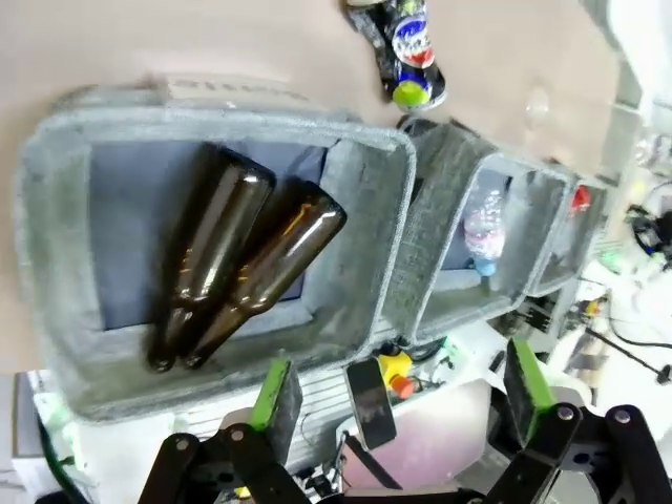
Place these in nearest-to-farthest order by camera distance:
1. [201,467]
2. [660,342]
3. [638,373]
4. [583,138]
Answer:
[201,467] → [583,138] → [660,342] → [638,373]

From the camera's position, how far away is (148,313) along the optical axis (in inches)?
12.14

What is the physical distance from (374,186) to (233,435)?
0.933 ft

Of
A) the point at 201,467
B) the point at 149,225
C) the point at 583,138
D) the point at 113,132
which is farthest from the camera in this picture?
the point at 583,138

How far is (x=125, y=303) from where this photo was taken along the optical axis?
29.1 cm

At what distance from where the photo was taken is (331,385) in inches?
29.61

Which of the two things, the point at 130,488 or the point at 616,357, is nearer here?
the point at 130,488

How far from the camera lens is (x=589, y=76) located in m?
0.601

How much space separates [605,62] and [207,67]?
858mm

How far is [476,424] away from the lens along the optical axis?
3.751ft

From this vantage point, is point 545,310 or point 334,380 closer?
point 334,380

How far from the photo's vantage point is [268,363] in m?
0.340

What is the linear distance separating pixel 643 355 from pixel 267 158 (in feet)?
8.410

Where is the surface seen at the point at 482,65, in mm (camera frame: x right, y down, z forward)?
(186, -244, 418)

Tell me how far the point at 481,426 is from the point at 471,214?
3.210 ft

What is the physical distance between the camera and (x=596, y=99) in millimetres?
656

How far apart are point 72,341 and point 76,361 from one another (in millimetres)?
17

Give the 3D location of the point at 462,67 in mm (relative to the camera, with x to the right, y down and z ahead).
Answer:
(151, -227, 401)

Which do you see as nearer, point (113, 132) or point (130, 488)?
point (113, 132)

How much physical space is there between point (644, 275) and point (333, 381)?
2284mm

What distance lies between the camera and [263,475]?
87mm

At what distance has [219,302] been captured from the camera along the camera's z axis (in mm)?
307

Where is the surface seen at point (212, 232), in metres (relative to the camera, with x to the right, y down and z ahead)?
(-0.089, -0.018, 0.265)
